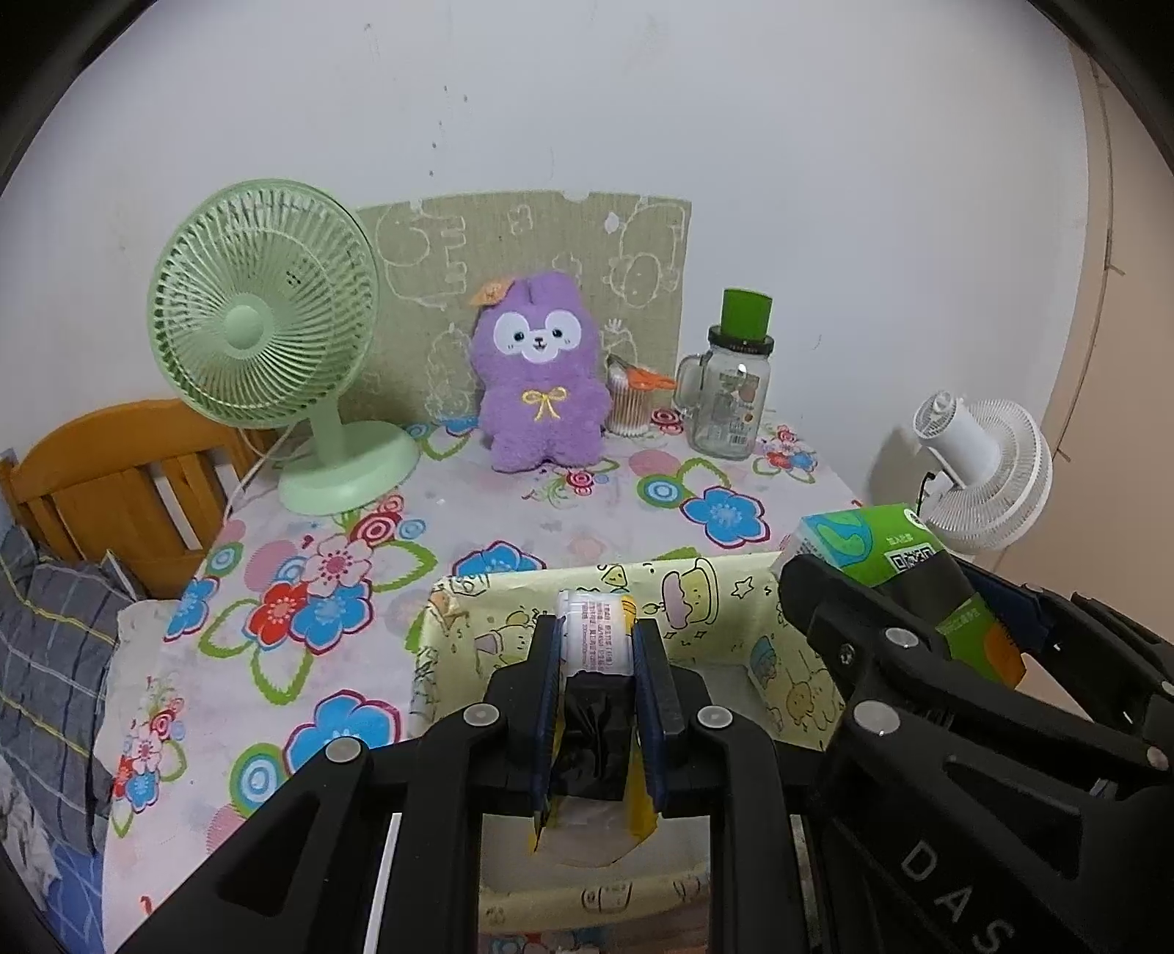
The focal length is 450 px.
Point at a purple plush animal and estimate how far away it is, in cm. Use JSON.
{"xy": [536, 343], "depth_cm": 42.5}
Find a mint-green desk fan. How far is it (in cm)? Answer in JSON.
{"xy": [266, 282], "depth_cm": 22.7}
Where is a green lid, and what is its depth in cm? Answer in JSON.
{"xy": [743, 310], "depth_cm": 39.9}
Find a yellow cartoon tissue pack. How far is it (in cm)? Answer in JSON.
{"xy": [601, 813], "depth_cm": 8.4}
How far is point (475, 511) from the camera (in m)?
0.41
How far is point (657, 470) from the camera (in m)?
0.47
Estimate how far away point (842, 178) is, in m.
0.41
